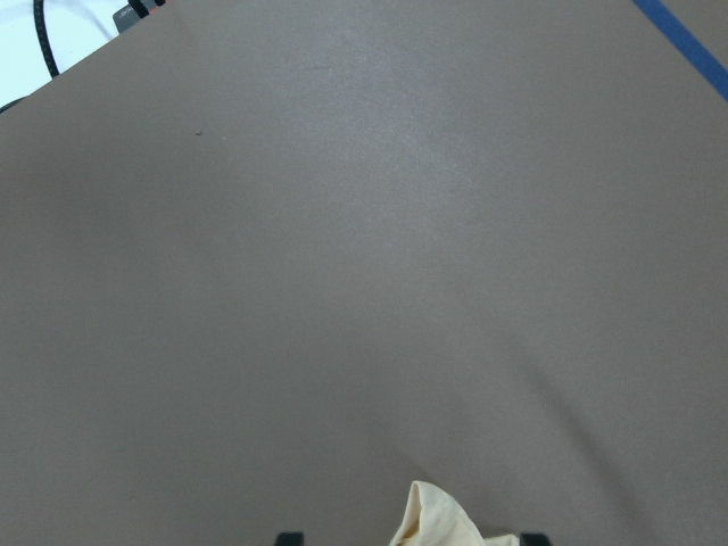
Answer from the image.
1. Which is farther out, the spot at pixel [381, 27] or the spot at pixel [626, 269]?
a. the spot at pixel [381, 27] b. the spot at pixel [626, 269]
a
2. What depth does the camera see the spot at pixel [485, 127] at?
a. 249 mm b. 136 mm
a
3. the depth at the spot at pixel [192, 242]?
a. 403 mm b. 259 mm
b
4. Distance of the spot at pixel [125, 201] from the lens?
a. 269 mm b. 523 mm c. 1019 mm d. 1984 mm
a
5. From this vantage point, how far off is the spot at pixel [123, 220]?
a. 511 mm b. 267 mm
b
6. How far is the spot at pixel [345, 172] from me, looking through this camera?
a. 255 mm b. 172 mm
a
